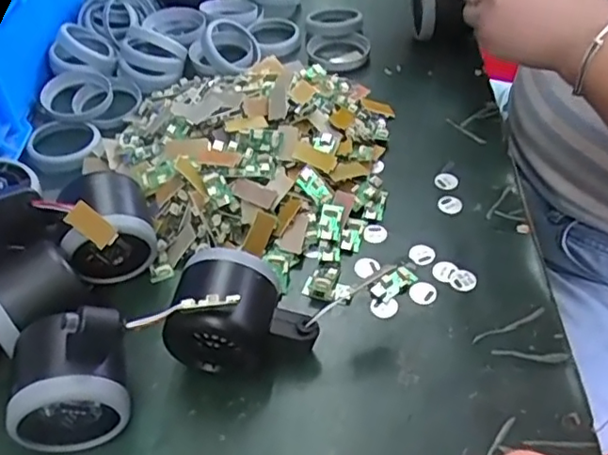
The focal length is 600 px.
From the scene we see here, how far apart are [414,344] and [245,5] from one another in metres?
0.419

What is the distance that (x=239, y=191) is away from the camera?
412 millimetres

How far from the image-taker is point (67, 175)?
1.555ft

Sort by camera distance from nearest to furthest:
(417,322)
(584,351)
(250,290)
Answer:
(250,290) < (417,322) < (584,351)

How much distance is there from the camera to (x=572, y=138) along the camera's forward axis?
523mm

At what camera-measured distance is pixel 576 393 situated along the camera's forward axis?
33.4cm

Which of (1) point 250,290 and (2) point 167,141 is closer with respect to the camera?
(1) point 250,290

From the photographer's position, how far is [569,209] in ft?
1.809

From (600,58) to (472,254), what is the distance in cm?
16.2

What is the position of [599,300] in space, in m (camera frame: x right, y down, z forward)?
(0.273, 0.067, 0.554)

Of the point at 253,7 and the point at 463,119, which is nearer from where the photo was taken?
the point at 463,119

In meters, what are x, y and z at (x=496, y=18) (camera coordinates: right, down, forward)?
(0.144, -0.157, 0.448)

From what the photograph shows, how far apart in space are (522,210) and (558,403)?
0.147m

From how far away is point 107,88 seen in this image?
0.531 metres

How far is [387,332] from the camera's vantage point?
1.208 ft

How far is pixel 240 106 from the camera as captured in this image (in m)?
0.439

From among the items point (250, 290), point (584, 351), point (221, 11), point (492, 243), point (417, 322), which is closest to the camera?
point (250, 290)

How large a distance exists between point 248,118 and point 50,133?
0.613ft

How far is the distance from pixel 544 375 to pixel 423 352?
6.9 cm

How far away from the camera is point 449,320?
0.369 metres

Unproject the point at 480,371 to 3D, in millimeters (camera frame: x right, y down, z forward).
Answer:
(102, 83, 345)

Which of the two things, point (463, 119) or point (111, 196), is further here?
point (463, 119)

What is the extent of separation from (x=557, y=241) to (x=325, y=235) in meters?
0.288
